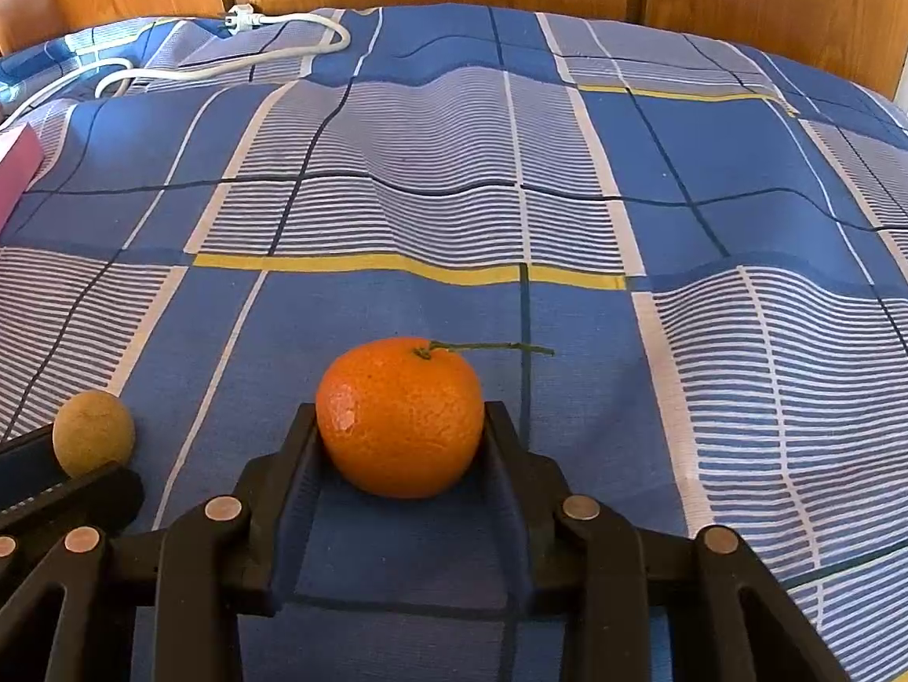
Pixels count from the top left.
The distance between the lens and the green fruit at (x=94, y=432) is 4 inches.
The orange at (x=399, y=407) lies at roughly 4 inches from the camera.
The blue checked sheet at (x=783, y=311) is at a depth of 5 inches.
